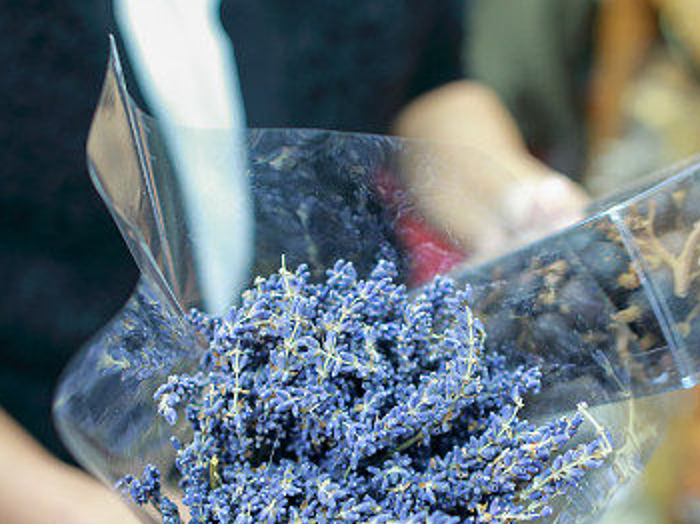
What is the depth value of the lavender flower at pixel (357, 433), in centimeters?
The camera sees the lavender flower at pixel (357, 433) at a depth of 52.6 cm.

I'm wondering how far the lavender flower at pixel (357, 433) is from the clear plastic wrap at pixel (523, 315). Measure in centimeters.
The 3D distance between the clear plastic wrap at pixel (523, 315) and the lavender flower at pixel (357, 433) comes to 12.3 cm.

